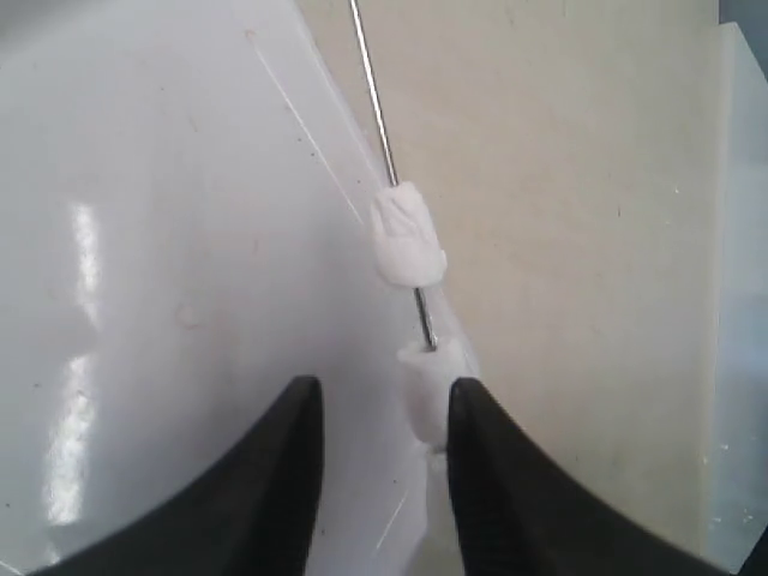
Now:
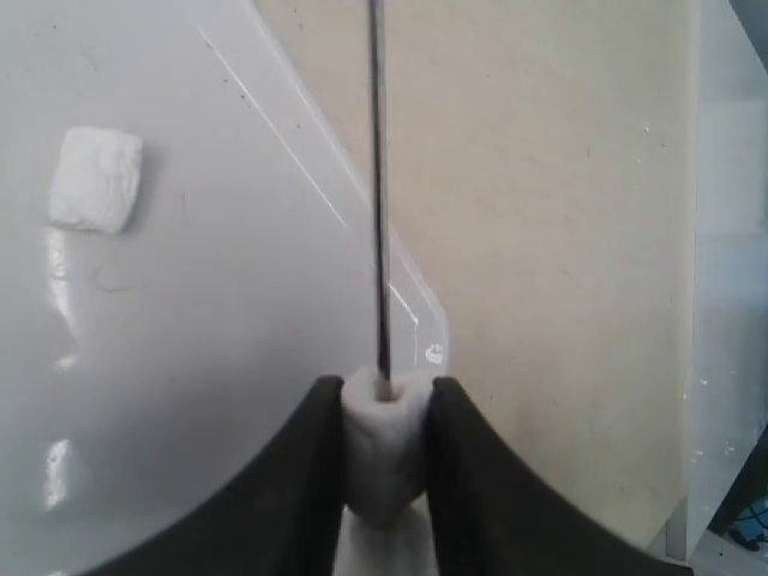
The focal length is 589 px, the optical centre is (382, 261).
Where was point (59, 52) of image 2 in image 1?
[164, 111]
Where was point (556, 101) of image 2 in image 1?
[592, 162]
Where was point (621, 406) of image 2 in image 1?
[642, 466]
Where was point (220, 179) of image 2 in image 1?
[287, 227]
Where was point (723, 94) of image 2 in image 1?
[752, 159]
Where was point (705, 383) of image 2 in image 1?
[726, 448]
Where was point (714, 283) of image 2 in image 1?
[739, 347]
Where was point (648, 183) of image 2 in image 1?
[677, 244]
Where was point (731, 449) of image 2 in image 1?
[749, 518]
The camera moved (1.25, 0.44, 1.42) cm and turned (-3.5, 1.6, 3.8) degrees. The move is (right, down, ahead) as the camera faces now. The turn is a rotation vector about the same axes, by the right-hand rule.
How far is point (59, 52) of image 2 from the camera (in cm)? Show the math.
In image 1: (164, 111)
Lens distortion: small
Corrected for the turn = (164, 111) rotated by (3.5, -1.6, -3.8) degrees = (130, 86)
Disparity in x = 130 - 59 = 71 px
Pixels from centre = 130 - 382 = -252 px
Depth = (focal length * move right - pixels from centre * move ahead) / disparity = (589 * 1.25 - (-252) * 1.42) / 71 = (736.25 - (-357.84)) / 71 = 1094.09 / 71 = 15.4 cm
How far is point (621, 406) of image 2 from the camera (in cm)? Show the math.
In image 1: (642, 466)
Lens distortion: small
Corrected for the turn = (642, 466) rotated by (3.5, -1.6, -3.8) degrees = (630, 408)
Disparity in x = 630 - 621 = 9 px, too small to triangulate
Depth by eye: about 53.7 cm
